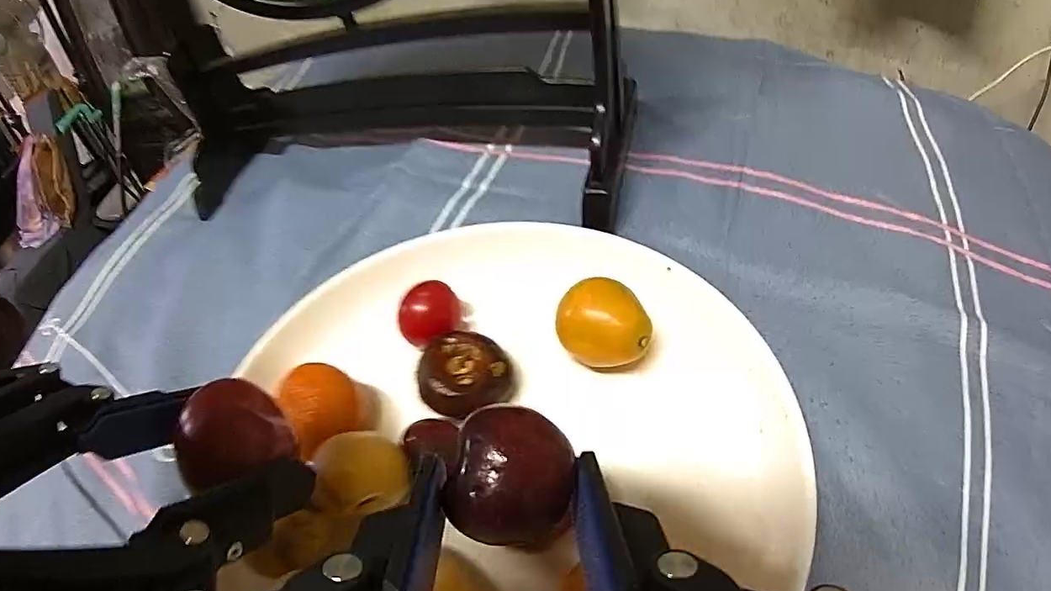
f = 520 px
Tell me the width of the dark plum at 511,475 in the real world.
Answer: 2.6cm.
